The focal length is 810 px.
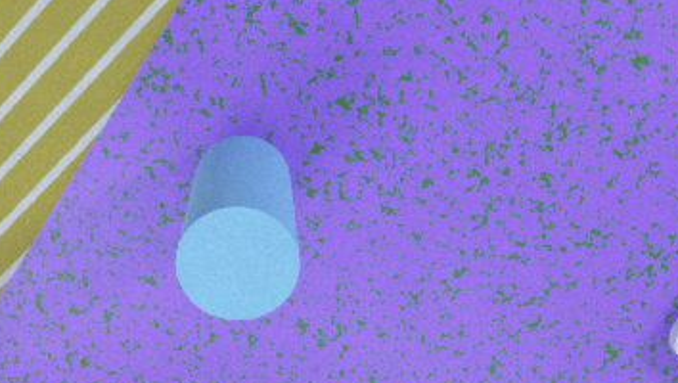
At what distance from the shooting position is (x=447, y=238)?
28.4 cm

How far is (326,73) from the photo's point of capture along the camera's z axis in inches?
10.29

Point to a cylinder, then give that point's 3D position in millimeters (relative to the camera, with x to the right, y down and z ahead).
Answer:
(240,230), at (-25, 10, 203)

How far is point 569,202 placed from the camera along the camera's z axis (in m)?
0.284

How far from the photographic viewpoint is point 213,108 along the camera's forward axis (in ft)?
0.858

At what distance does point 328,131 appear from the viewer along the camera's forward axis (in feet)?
0.878

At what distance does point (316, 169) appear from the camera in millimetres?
271
